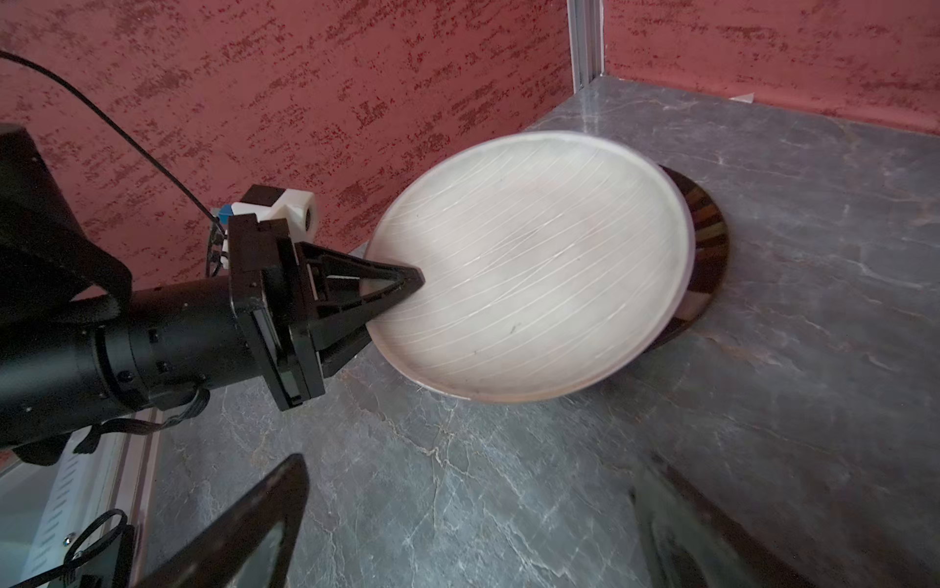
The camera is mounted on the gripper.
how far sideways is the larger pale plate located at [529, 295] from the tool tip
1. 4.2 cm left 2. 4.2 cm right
2.
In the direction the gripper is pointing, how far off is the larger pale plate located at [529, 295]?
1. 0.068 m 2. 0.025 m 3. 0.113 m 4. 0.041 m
3.
